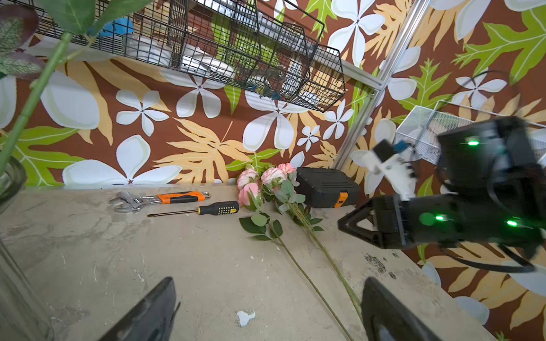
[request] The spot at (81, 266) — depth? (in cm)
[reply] Maybe 31.1 centimeters.
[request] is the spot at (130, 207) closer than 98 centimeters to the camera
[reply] yep
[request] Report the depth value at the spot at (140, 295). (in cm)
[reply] About 30.8 centimeters.
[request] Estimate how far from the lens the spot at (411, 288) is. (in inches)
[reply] That's 21.1 inches.
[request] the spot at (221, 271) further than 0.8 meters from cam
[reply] nope
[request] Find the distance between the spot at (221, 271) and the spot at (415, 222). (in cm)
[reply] They're about 31.3 centimeters apart.
